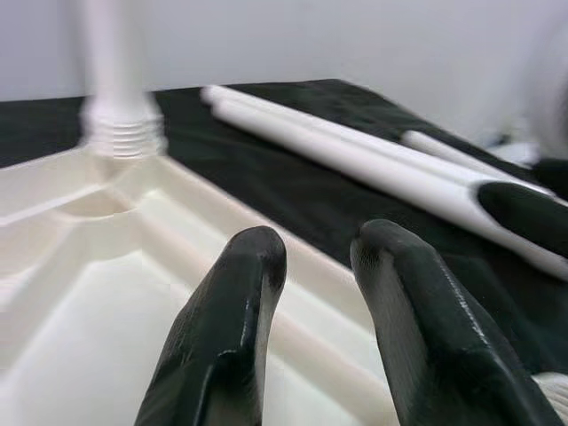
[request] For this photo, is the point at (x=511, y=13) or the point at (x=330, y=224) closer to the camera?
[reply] Looks like the point at (x=330, y=224).
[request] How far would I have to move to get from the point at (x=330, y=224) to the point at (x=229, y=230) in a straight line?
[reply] Straight line: 8.7 cm.
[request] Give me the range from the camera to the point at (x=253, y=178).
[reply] The depth is 32.4 cm.
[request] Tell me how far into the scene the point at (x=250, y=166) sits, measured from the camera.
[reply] Depth: 34.3 cm.
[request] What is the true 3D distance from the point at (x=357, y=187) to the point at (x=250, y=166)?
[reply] Roughly 10.3 cm.
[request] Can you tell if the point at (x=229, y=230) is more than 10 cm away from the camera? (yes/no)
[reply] yes
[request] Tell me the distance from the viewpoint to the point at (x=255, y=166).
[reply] Depth: 34.4 cm.
